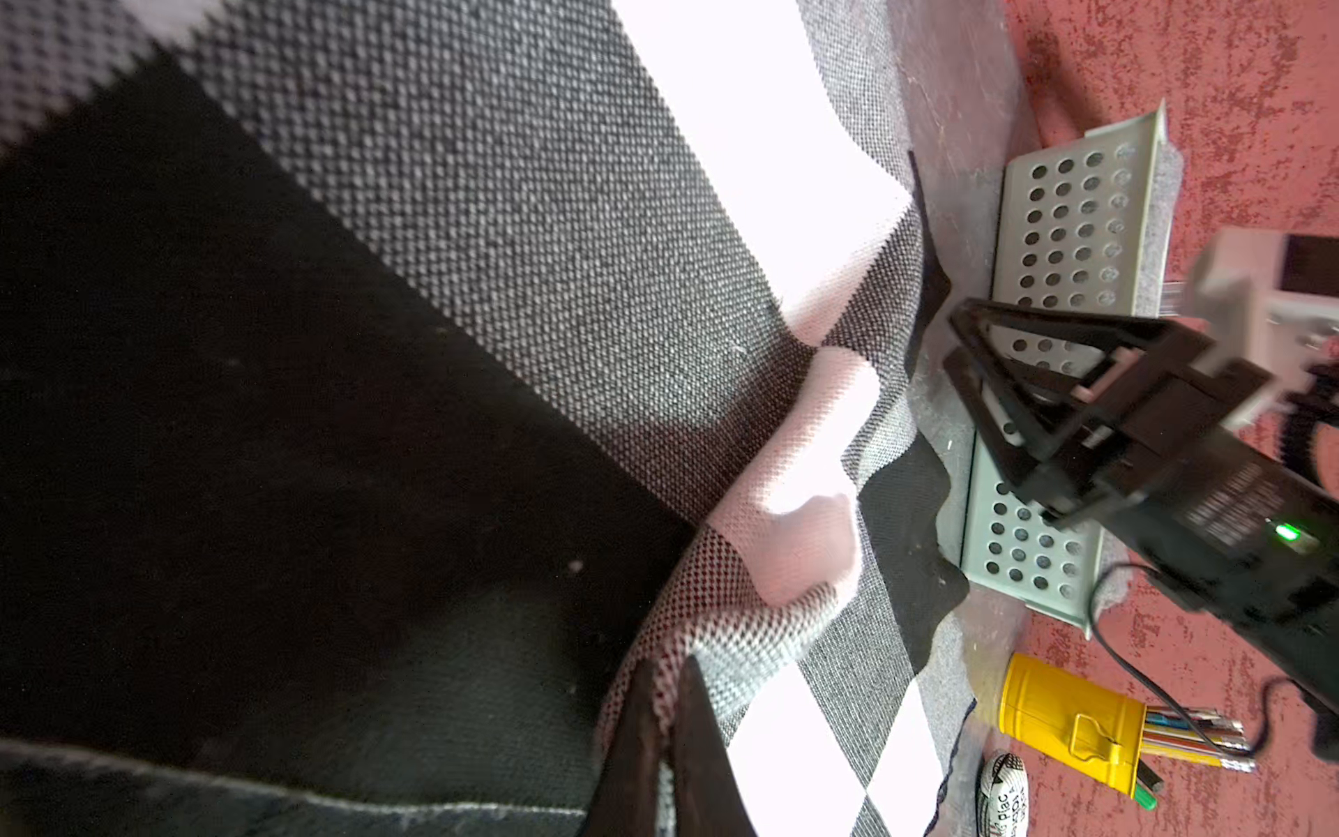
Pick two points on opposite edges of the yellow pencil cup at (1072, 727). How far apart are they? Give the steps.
True span ≈ 8.5 cm
Opposite edges: (1059, 759), (1091, 683)
Apparent span = √((1091 - 1059)² + (759 - 683)²) = 82 px
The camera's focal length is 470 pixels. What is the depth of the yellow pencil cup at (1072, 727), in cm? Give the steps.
Depth = focal length · true span / apparent span = 470 · 8.5 / 82 = 48.7 cm
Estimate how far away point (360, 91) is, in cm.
7.9
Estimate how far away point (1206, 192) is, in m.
0.461
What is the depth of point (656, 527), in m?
0.138
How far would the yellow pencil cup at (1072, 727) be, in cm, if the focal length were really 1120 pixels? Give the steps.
Depth = focal length · true span / apparent span = 1120 · 8.5 / 82 = 116.1 cm
